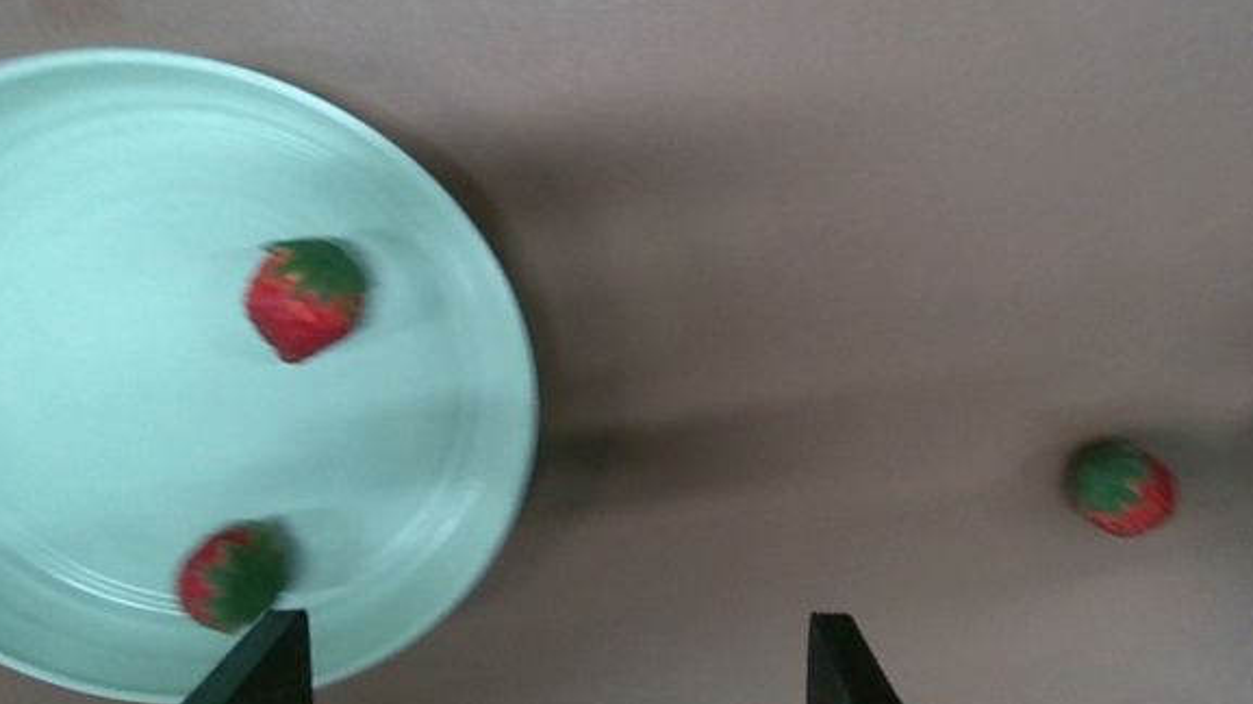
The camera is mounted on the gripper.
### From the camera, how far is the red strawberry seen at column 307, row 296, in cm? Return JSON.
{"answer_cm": 22.8}

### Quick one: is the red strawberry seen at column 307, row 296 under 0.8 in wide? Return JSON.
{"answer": false}

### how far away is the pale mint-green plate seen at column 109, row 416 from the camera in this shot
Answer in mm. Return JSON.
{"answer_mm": 254}

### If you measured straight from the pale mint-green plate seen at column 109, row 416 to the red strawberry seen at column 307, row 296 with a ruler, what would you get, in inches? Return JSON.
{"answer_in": 3.3}

